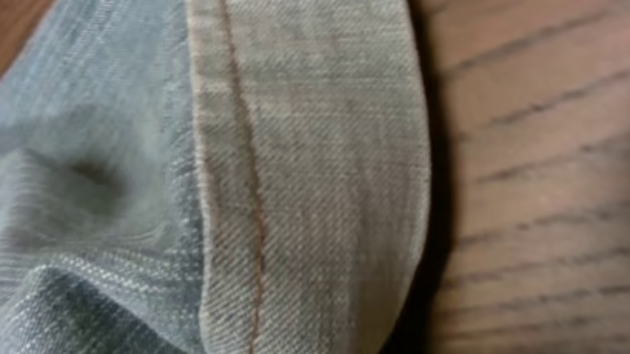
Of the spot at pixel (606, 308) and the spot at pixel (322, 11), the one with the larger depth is the spot at pixel (322, 11).
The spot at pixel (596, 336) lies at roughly 0.068 m from the camera.
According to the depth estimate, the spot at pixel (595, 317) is 0.068 m from the camera.
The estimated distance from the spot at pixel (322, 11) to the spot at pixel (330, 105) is 0.018 m.
